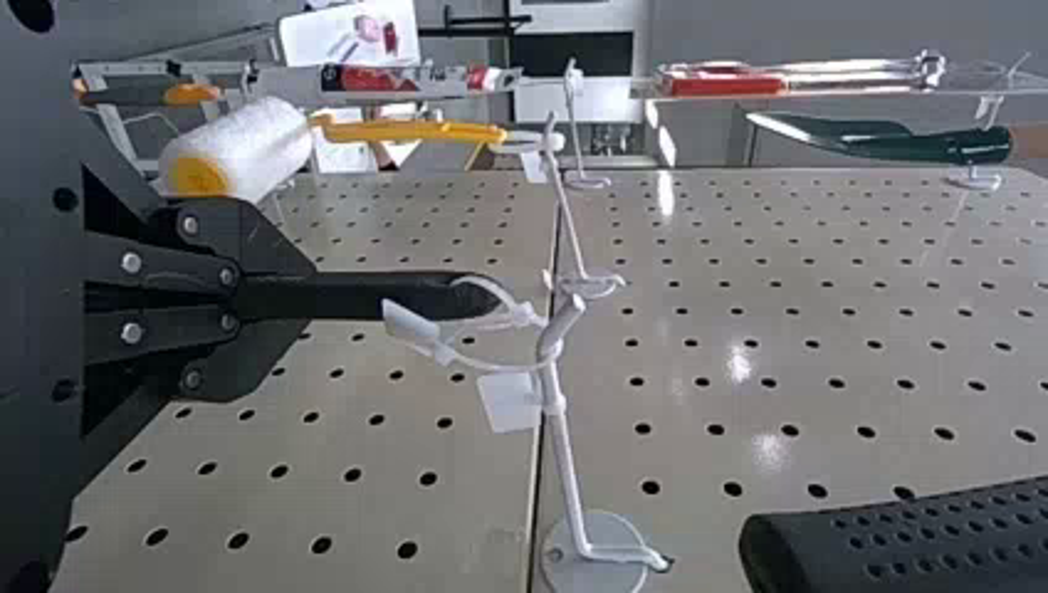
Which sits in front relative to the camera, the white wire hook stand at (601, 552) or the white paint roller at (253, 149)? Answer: I'd say the white wire hook stand.
